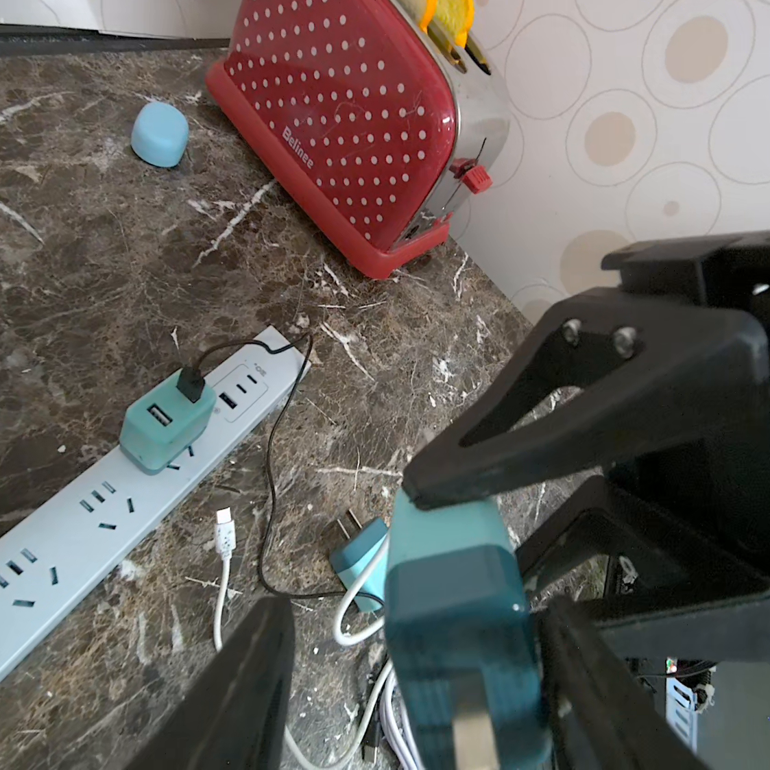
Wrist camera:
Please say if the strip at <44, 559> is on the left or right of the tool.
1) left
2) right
1)

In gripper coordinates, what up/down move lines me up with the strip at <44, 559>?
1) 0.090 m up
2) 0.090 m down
2)

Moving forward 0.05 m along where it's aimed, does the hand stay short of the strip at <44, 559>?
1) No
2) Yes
2)

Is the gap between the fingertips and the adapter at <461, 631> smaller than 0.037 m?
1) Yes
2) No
1)

